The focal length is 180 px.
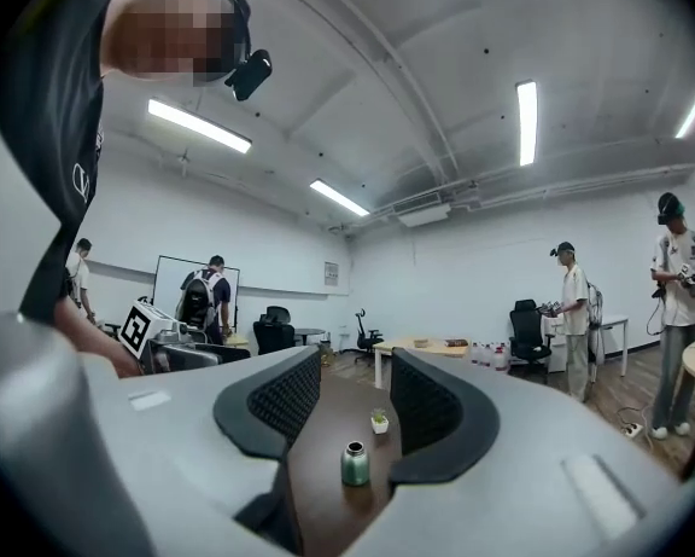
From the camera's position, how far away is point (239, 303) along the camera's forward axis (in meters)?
2.987

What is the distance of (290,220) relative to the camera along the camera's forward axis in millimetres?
3796

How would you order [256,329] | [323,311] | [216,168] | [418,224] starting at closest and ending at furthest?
[256,329] → [216,168] → [418,224] → [323,311]

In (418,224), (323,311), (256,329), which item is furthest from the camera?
(323,311)

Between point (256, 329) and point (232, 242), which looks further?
point (232, 242)

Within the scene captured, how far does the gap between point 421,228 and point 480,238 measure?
4.211 ft

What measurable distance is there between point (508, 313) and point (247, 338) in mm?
4622

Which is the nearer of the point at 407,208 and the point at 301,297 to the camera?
the point at 407,208

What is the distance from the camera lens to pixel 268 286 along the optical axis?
3.395 metres

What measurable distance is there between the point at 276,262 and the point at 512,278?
4.425 m

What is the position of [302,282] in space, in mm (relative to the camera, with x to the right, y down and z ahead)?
(-1005, 86, 3986)

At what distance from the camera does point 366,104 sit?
1.674m

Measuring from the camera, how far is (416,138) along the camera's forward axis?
207.8 centimetres

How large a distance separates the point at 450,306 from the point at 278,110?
426.1cm

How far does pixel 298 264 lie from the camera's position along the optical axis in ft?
12.899

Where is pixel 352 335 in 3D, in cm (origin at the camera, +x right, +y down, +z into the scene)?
(14.0, 155.4, 488.1)

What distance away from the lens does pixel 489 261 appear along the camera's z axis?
276.7 cm

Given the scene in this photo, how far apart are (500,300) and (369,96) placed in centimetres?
370.7

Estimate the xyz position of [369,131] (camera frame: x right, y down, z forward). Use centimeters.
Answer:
(29.6, -206.8, 207.5)

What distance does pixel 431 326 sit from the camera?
11.292 feet

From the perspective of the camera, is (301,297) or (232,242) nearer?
(232,242)

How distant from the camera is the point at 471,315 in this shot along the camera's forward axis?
2933mm

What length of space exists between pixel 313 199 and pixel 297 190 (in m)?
0.451
